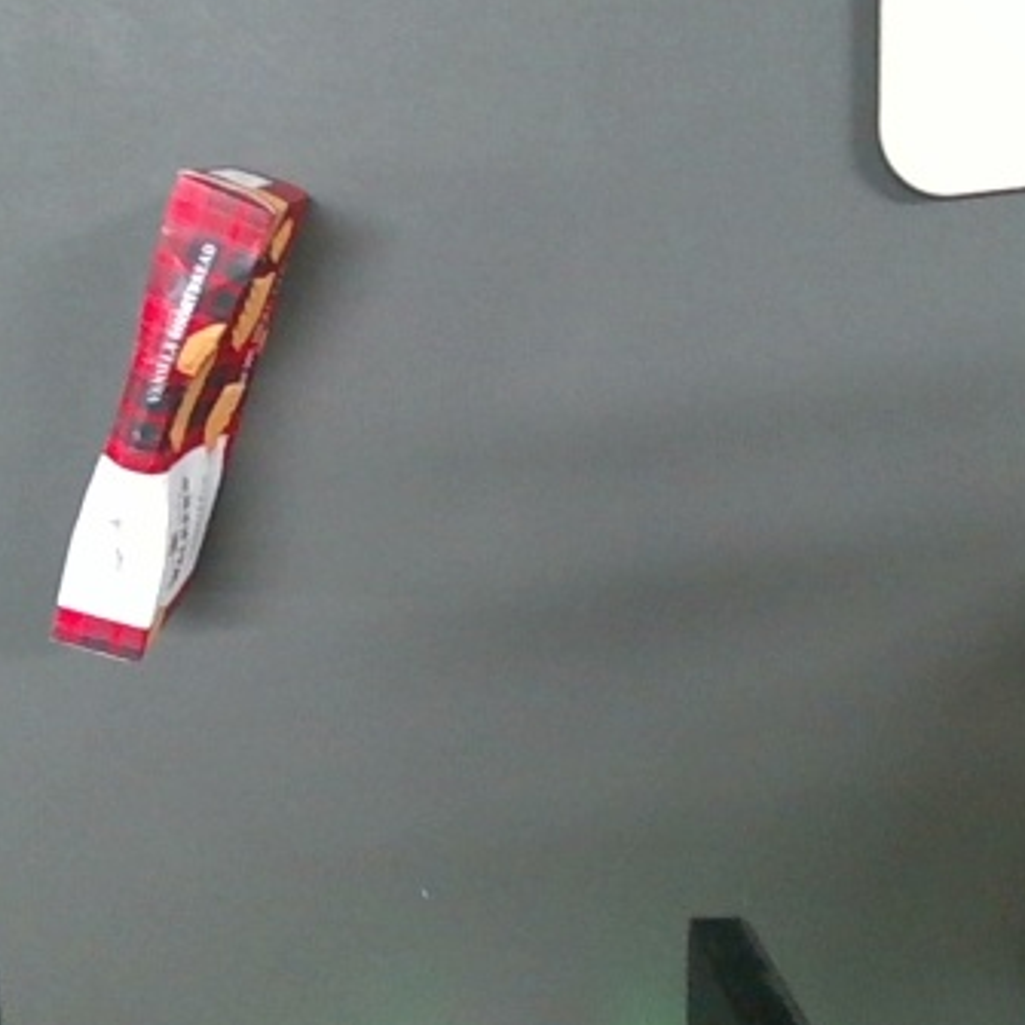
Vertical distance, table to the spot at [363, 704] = 0.0 cm.
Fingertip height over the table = 43.3 cm.
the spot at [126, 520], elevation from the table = 9.7 cm.
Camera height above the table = 57.4 cm.
